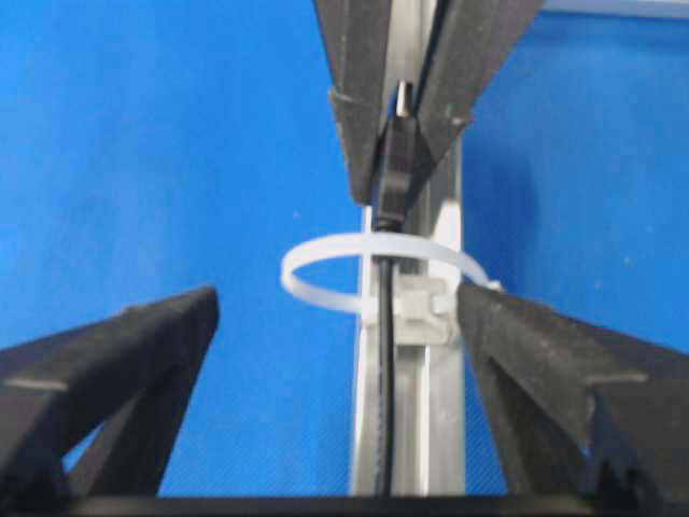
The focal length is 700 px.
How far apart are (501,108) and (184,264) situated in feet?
0.43

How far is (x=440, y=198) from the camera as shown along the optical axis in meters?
0.22

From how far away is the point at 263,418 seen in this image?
0.22 m

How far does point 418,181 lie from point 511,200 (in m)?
0.07

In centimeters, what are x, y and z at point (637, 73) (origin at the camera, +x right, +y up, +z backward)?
(11.6, 7.6, -27.2)

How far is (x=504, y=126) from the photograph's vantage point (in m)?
0.26

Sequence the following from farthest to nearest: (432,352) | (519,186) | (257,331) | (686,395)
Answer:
(519,186) > (257,331) > (432,352) > (686,395)

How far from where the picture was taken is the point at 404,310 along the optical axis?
19.3 centimetres

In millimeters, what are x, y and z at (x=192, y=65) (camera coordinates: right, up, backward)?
(-58, 79, -273)

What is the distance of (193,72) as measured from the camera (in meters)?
0.27

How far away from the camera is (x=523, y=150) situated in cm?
25.7

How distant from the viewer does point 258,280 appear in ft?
0.77

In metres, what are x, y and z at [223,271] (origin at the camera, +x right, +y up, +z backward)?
(-0.039, -0.001, -0.237)

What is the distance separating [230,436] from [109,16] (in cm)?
17.8

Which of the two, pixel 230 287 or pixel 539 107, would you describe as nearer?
pixel 230 287

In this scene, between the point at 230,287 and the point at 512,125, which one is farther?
the point at 512,125

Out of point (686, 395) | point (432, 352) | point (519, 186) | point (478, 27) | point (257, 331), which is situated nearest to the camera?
point (686, 395)

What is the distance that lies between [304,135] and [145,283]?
79 millimetres

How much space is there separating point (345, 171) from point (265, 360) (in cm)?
7.5

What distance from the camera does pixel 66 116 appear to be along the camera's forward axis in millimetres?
262

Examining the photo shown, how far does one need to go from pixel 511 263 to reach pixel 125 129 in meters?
0.15

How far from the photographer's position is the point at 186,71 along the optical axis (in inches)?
10.69

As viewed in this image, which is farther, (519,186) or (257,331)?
(519,186)
